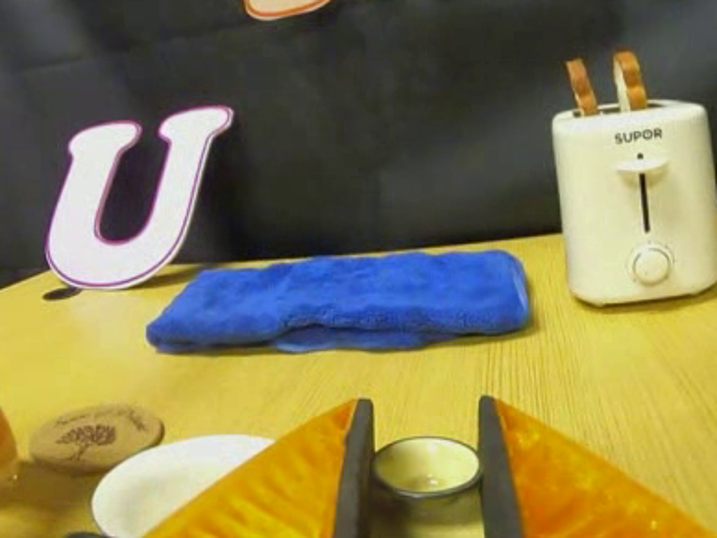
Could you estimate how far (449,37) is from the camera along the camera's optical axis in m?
0.689

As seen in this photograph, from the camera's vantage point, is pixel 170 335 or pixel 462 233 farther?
pixel 462 233

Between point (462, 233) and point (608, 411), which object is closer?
point (608, 411)

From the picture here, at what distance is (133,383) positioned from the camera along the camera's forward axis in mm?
458

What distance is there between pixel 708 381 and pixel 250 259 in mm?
708

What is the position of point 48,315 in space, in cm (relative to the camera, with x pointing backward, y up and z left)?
(-68.0, -8.4, 39.1)

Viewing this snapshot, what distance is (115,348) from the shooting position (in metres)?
0.545

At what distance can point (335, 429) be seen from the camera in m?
0.141

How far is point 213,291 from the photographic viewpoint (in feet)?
1.950

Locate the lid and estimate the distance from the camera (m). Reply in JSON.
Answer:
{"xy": [427, 470], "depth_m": 0.133}

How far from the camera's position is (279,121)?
79.1cm

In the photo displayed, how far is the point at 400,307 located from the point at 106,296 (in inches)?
18.27

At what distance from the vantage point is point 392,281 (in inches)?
20.31

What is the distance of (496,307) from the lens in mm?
448

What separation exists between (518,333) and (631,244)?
0.389 ft

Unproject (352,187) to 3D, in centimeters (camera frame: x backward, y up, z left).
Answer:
(-81.5, 12.7, 1.0)

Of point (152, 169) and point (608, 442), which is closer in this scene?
point (608, 442)

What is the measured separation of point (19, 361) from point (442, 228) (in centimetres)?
56.7
